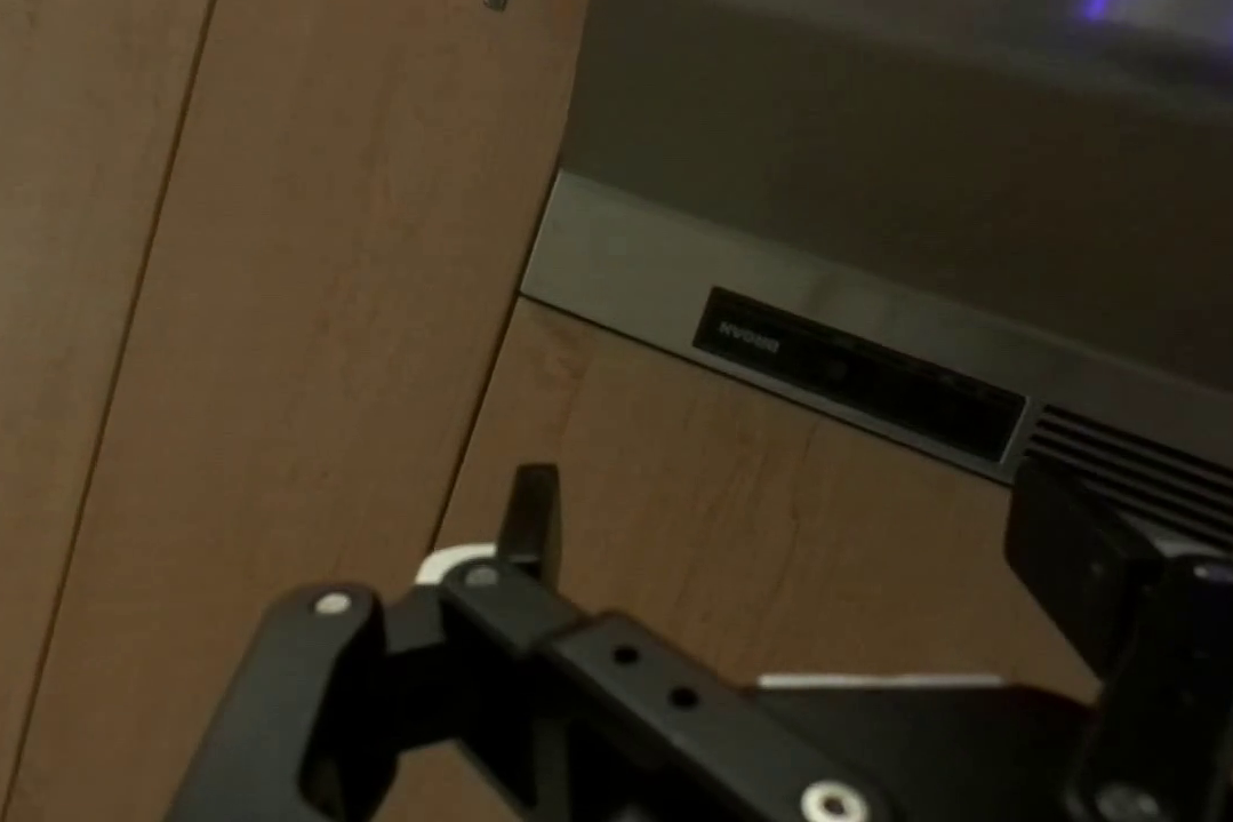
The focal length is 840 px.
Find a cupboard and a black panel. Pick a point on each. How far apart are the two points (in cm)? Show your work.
Cupboard: at (719, 512), depth ≈ 39.7 cm
Black panel: at (862, 372), depth ≈ 36.7 cm
Offset across the image ≈ 8.8 cm
Depth offset = 39.7 - 36.7 = 3.0 cm
Straight-line distance = sqrt(offset across the image^2 + depth offset^2) = sqrt(8.8^2 + 3.0^2) = 9.3 cm
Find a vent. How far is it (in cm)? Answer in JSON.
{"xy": [1163, 472], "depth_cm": 32.8}
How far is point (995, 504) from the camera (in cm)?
35.2
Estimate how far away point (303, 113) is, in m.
0.47
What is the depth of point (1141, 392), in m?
0.33
